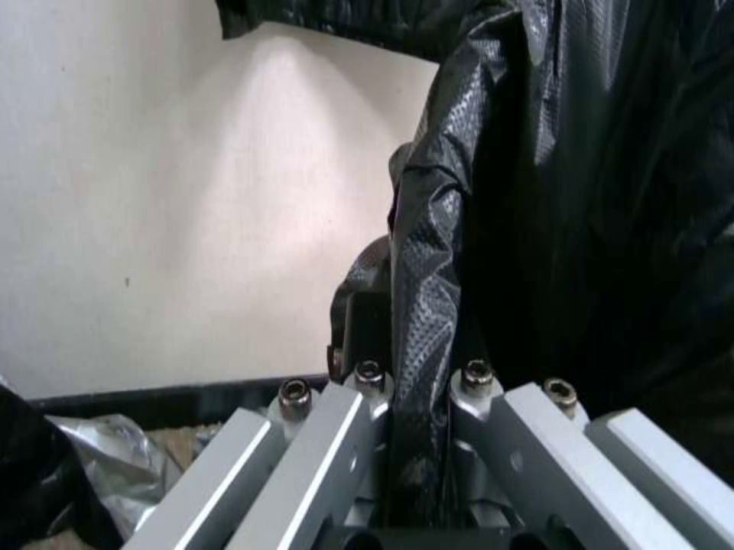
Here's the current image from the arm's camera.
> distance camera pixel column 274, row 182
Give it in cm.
38.8 cm
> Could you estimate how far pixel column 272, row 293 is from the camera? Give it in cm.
44.2 cm
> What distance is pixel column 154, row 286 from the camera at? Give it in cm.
39.7 cm
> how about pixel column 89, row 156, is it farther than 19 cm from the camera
yes
